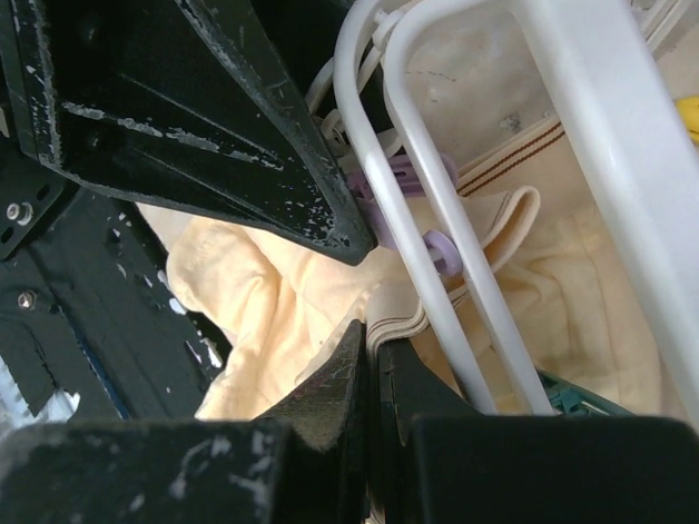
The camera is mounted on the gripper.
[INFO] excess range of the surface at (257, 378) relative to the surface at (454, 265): 0.101 meters
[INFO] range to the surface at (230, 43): 0.095 meters
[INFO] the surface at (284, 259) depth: 0.183 meters
